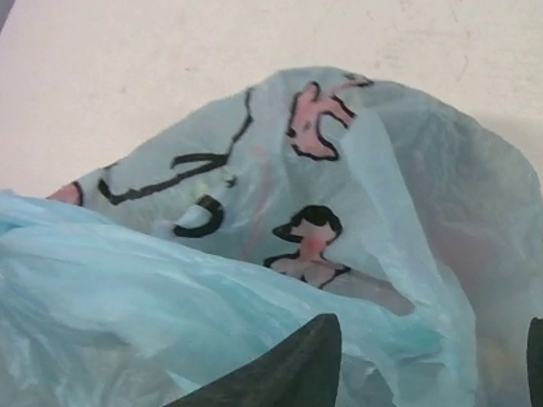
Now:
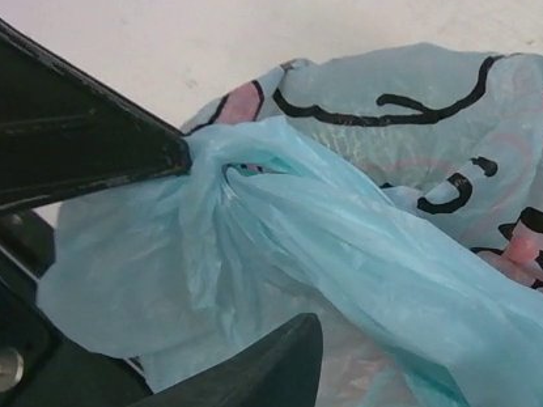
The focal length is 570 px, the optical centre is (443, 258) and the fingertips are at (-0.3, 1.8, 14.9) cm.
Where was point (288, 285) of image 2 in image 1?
[95, 340]
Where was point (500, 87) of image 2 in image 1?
[258, 110]
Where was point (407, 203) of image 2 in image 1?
[159, 232]
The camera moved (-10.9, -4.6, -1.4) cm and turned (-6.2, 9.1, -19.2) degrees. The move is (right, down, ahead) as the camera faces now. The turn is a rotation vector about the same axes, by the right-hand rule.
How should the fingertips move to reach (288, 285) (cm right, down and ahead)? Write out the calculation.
In image 1: (95, 340)
Lens distortion: small
With the camera's turn undone = (95, 340) rotated by (6.2, -9.1, 19.2) degrees = (-41, 135)
Parallax in x = -41 − 288 = -329 px
Pixels from centre = -41 − 443 = -484 px
Depth = (focal length × move right − pixels from centre × move ahead) / parallax = (570 × (-10.9) − (-484) × (-1.4)) / (-329) = (-6213 − 677.6) / (-329) = -6890.6 / (-329) = 20.9 cm
Right of the camera = (x − centre x) × depth / focal length = (288 − 443) × 20.9 / 570 = -5.7 cm
Down from the camera = (y − centre y) × depth / focal length = (285 − 258) × 20.9 / 570 = 1.0 cm
From the fingertips = (right, down, depth) − fingertips = (-5.7, 1.0, 20.9) − (-0.3, 1.8, 14.9) = (-5.4, -0.8, 6.0) cm
Would closing now pinch that exact spot? no
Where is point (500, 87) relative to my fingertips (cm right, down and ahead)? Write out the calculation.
In image 1: (258, 110)
Lens distortion: small
With the camera's turn undone = (258, 110) rotated by (6.2, -9.1, 19.2) degrees = (221, -44)
Parallax in x = 221 − 500 = -279 px
Pixels from centre = 221 − 443 = -222 px
Depth = (focal length × move right − pixels from centre × move ahead) / parallax = (570 × (-10.9) − (-222) × (-1.4)) / (-279) = (-6213 − 310.8) / (-279) = -6523.8 / (-279) = 23.4 cm
Right of the camera = (x − centre x) × depth / focal length = (500 − 443) × 23.4 / 570 = 2.3 cm
Down from the camera = (y − centre y) × depth / focal length = (87 − 258) × 23.4 / 570 = -7.0 cm
From the fingertips = (right, down, depth) − fingertips = (2.3, -7.0, 23.4) − (-0.3, 1.8, 14.9) = (2.6, -8.8, 8.5) cm
Would closing now pinch that exact spot? no
